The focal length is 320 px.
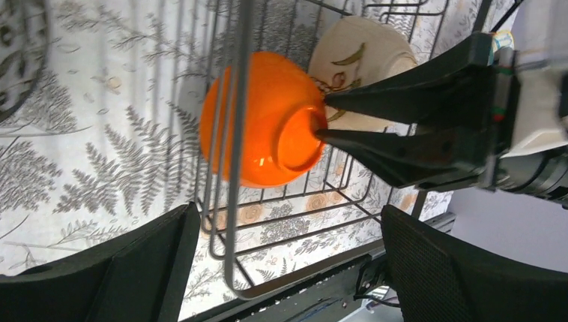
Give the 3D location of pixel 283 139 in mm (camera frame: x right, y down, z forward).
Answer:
(0, -16, 233)

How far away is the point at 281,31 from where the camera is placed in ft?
0.979

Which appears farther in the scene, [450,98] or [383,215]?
[450,98]

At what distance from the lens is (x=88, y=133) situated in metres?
0.226

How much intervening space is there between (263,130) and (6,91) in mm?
136

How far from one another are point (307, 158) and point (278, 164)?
0.030 meters

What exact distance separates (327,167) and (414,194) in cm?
28.8

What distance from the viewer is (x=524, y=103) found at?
0.495 feet

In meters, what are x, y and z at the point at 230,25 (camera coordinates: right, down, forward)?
(-0.043, -0.110, 0.263)

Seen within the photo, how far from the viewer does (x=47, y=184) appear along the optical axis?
220mm

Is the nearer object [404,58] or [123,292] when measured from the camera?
[123,292]

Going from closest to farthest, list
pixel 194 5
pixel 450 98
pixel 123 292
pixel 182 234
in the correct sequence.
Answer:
pixel 123 292 → pixel 182 234 → pixel 450 98 → pixel 194 5

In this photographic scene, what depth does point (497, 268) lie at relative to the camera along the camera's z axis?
0.070m

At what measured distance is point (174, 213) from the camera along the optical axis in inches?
5.03

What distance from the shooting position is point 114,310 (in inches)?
3.13

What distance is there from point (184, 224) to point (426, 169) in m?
0.150

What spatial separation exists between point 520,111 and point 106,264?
183 millimetres

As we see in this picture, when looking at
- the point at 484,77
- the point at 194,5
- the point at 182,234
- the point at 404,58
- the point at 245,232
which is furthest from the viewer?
the point at 245,232

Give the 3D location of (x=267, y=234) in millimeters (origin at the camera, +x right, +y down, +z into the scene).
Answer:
(-20, 87, 381)

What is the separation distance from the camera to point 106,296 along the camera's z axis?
0.076 meters

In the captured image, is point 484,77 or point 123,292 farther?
point 484,77

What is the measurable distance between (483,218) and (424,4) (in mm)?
593

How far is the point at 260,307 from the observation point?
42.2 cm
